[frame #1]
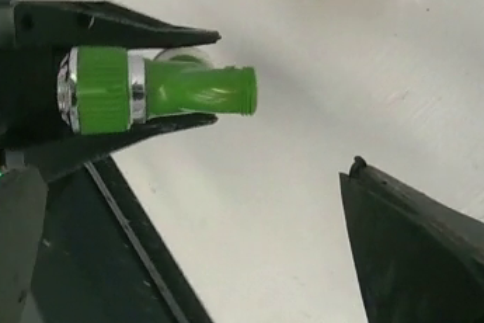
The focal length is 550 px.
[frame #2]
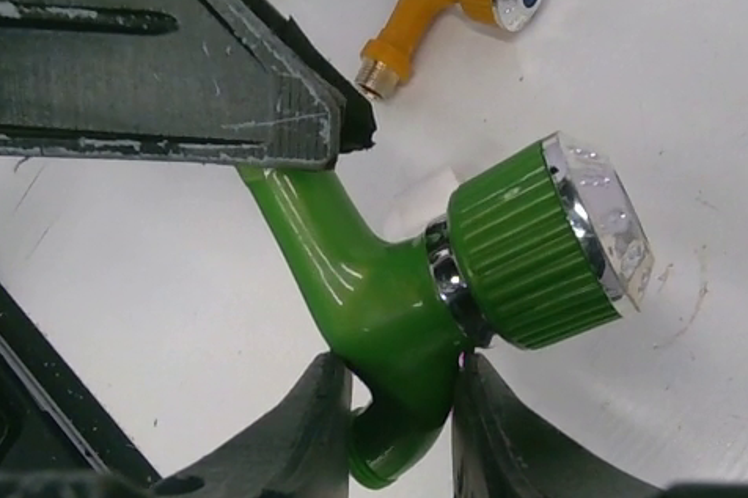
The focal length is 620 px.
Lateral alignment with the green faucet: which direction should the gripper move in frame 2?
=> right
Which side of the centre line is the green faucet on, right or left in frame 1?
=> left
